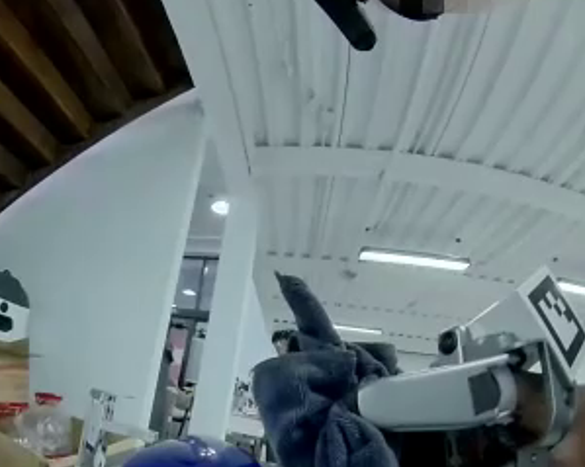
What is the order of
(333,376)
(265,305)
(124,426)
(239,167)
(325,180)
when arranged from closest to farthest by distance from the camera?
(333,376), (124,426), (239,167), (325,180), (265,305)

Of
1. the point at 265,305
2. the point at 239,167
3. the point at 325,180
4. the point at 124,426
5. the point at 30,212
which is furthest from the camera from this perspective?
the point at 265,305

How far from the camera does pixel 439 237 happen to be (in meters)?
3.40

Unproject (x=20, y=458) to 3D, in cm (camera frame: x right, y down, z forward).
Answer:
(-70.6, 58.6, 40.7)

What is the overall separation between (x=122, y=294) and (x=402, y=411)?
4.585 feet

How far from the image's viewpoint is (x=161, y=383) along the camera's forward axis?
5.234 ft

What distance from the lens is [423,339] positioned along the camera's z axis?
5178 mm

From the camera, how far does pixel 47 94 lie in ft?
4.08

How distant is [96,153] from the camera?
170.3cm

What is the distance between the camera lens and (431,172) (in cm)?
236.3

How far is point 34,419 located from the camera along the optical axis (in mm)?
689

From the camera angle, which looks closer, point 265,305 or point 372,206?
point 372,206

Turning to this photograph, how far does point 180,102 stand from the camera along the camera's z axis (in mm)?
1940

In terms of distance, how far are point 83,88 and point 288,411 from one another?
198.2 centimetres

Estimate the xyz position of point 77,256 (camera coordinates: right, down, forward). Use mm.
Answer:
(-1126, 68, 1309)

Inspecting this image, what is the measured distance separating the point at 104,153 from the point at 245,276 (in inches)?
52.14

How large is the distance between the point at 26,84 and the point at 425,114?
7.939 ft

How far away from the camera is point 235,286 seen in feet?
7.13

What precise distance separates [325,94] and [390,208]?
54.67 inches

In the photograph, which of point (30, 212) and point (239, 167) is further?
point (239, 167)

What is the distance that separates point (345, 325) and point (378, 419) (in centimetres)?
506.9

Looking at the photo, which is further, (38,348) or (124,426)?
(38,348)

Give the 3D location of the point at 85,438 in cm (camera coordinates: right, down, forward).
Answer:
(-36.5, 37.1, 36.0)
